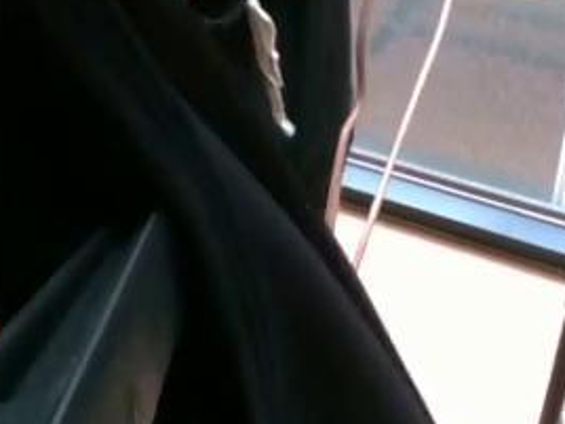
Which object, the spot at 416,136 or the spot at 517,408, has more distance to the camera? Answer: the spot at 416,136
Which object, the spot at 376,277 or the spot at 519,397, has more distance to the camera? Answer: the spot at 376,277
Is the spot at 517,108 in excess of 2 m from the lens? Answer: no
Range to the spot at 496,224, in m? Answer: 1.39 m
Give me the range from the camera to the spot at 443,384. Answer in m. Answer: 1.27 m
